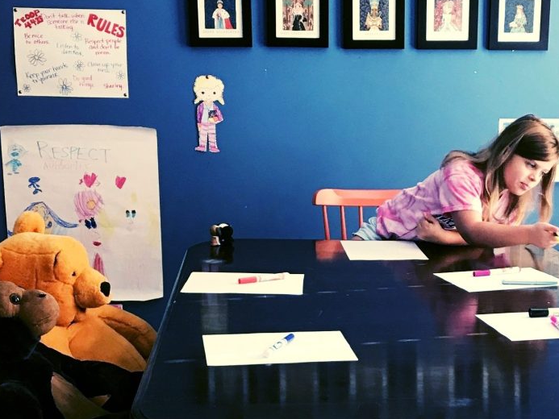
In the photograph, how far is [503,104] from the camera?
3.27 metres

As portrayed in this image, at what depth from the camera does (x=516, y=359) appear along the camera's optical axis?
1659mm

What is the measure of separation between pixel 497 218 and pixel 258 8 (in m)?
1.21

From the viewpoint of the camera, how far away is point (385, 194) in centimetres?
292

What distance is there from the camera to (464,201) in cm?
256

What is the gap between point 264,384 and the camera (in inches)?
61.6

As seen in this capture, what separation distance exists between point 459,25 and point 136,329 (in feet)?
5.37

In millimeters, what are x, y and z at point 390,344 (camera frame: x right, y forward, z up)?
(220, 1751, -269)

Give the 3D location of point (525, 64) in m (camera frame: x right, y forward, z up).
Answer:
(0.92, 3.23, 0.54)

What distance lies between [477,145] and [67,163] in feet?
5.09

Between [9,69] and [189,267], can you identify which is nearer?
[189,267]

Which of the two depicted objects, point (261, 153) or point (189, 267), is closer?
point (189, 267)

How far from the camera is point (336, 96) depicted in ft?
10.8

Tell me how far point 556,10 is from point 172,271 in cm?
176

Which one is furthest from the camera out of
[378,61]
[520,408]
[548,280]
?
[378,61]

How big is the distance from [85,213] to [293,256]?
123cm

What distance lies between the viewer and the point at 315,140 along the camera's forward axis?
332 centimetres

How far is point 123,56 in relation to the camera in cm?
329

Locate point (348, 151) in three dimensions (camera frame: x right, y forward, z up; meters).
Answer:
(0.26, 3.33, 0.22)

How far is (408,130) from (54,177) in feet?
4.42

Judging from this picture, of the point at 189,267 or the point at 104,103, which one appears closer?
the point at 189,267

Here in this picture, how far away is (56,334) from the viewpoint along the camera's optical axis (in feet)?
7.79

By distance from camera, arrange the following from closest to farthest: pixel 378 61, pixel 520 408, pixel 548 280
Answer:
pixel 520 408 → pixel 548 280 → pixel 378 61
